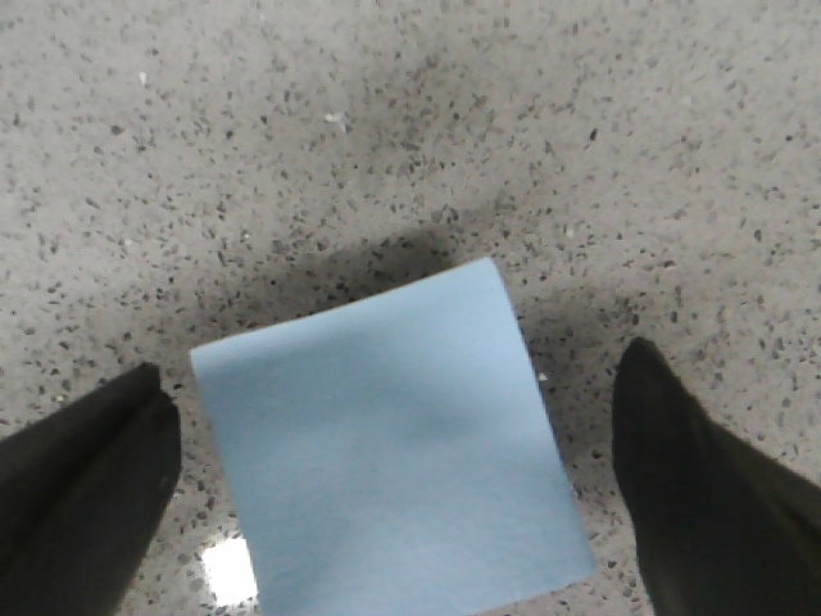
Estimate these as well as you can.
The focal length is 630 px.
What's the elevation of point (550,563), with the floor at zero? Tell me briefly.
Measured up from the floor, point (550,563) is at 6.0 cm.
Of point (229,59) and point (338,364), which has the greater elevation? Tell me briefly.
The one that's higher is point (338,364).
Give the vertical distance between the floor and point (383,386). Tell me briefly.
Point (383,386) is 6.1 cm above the floor.
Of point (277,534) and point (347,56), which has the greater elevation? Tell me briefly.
The one that's higher is point (277,534).
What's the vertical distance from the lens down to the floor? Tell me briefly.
The lens's height over the floor is 17.4 cm.
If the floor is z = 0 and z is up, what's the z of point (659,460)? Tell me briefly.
Relative to the floor, the height of point (659,460) is 8.4 cm.
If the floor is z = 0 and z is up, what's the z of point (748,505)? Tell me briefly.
Relative to the floor, the height of point (748,505) is 10.2 cm.
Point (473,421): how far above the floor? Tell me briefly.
Measured up from the floor, point (473,421) is at 6.0 cm.
